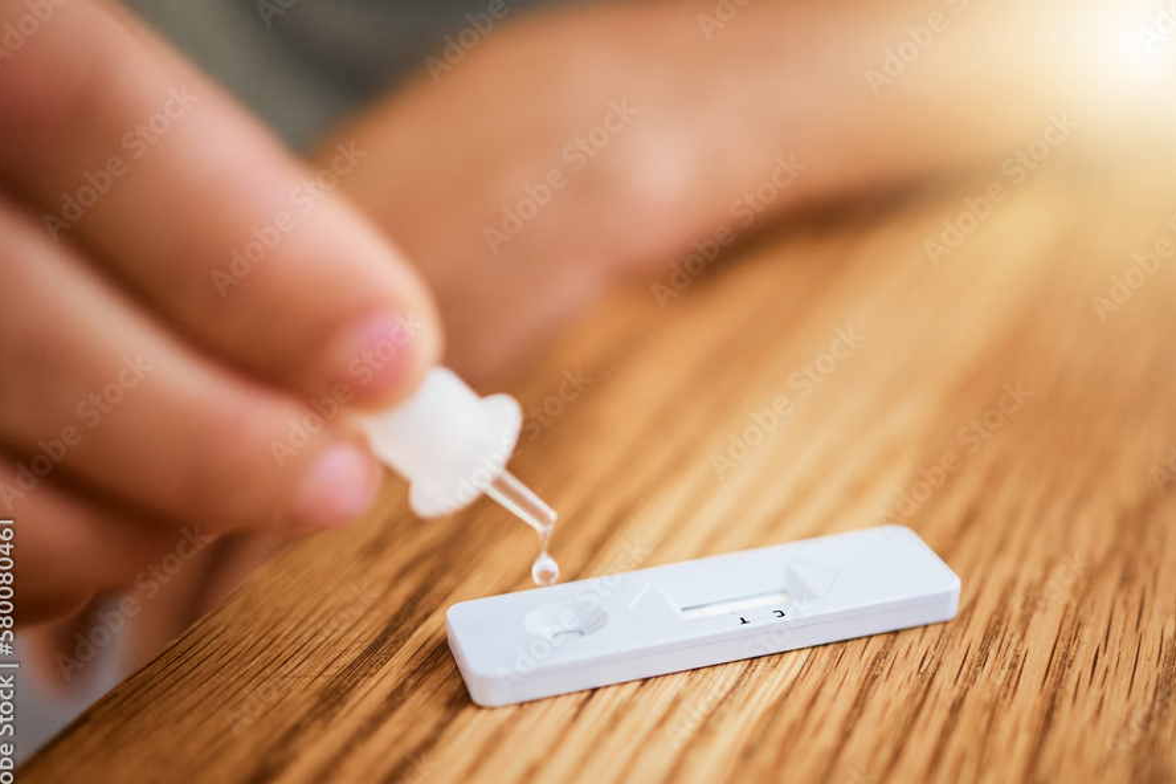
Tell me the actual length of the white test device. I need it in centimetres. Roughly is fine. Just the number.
7
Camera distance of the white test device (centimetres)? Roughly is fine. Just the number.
20
